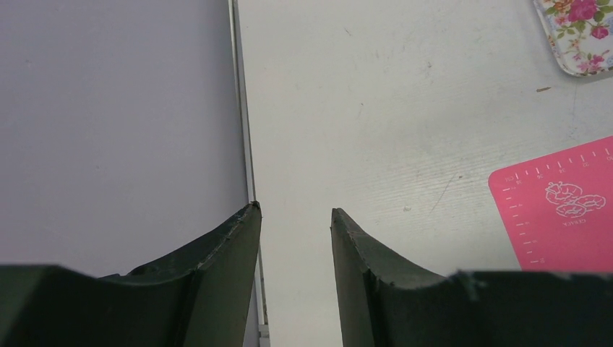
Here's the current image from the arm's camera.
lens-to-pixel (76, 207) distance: 12 inches
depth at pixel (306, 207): 18 inches
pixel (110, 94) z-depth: 14 inches
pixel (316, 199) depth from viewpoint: 17 inches
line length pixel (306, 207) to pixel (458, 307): 17 inches
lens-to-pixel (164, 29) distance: 18 inches
